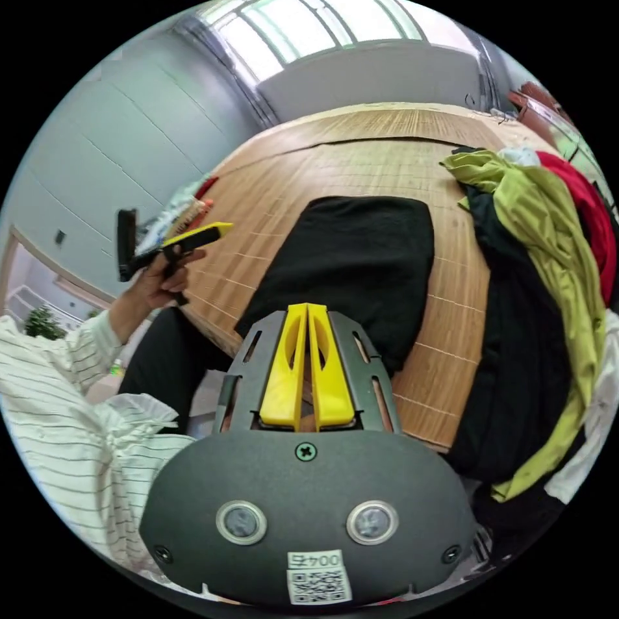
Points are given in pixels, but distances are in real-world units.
The straight-line distance between the spot at pixel (326,170) and the spot at pixel (315,445) is 68.4 cm.
The segment joining the spot at pixel (353,263) and the spot at pixel (273,206) has a length of 40.6 cm.
The depth of the spot at pixel (463,378) is 17.9 cm.
As far as I can tell, the spot at pixel (273,206) is 51.5 cm from the camera.
